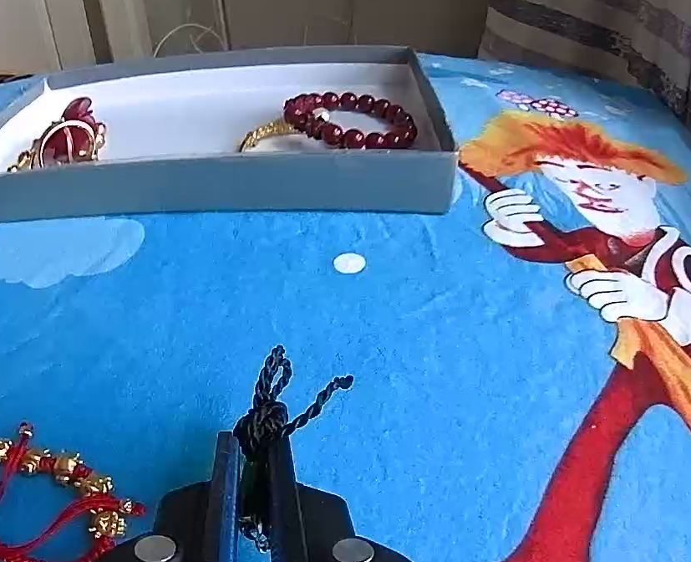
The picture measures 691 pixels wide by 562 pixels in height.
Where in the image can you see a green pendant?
[251, 483]

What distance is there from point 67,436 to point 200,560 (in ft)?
0.35

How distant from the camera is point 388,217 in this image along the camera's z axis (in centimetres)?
23.7

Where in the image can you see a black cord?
(276, 408)

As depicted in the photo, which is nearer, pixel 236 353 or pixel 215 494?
pixel 215 494

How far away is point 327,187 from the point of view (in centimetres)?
22.9

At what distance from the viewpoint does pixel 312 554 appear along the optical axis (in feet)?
0.23

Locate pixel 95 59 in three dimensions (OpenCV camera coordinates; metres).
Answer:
(-0.480, -0.461, 0.884)

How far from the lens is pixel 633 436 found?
15.2cm

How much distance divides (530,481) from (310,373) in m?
0.08

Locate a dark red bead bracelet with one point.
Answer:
(352, 120)

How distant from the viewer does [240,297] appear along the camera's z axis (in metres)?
0.20

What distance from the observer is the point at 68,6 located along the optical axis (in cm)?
80.1

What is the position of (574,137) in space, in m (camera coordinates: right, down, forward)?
(0.158, -0.097, 0.317)

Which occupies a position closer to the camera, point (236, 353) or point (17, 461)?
point (17, 461)

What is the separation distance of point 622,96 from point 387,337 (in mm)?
372

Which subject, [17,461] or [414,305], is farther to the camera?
[414,305]

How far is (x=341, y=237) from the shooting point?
0.23 meters

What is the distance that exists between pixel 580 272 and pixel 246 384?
15.1 centimetres

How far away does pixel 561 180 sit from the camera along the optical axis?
268 millimetres
